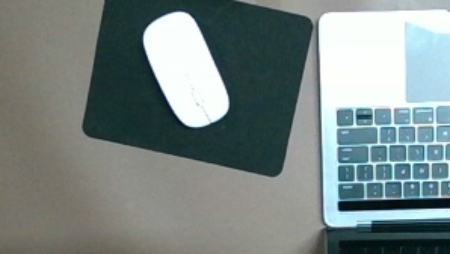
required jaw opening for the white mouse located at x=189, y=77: 0.056 m
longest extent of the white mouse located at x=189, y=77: 0.112 m
